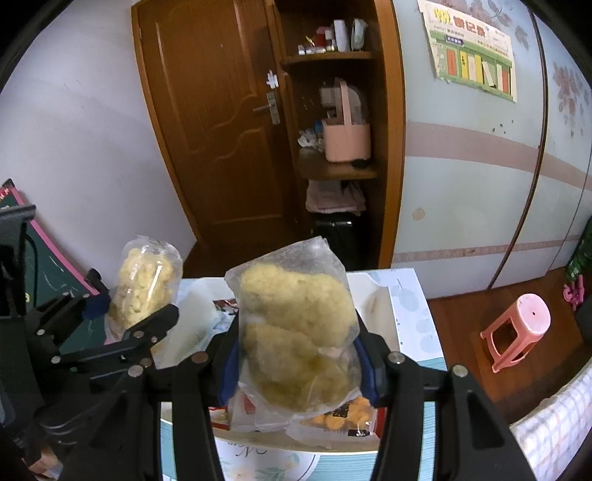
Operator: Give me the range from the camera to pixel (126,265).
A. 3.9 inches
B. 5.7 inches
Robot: B
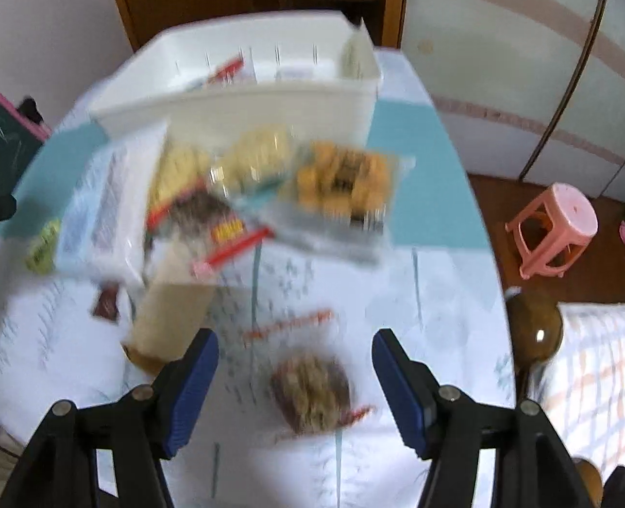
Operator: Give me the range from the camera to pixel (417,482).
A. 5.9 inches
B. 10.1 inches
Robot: A
